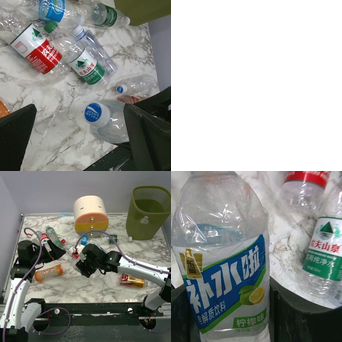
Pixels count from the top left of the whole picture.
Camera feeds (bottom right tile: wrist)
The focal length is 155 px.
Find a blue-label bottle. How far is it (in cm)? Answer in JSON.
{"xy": [224, 278], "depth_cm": 8.9}
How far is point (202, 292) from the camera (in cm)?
9.2
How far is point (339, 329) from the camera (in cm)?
3.8
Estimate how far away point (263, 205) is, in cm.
27.9
